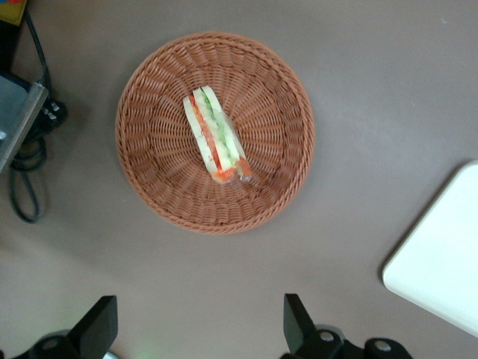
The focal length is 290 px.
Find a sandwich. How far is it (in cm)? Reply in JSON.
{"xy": [215, 134], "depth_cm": 37.9}
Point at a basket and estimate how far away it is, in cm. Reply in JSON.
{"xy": [149, 179], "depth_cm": 46.4}
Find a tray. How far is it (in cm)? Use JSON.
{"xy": [448, 269], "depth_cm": 52.2}
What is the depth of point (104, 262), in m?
0.543
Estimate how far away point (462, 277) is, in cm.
52.5
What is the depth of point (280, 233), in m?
0.518
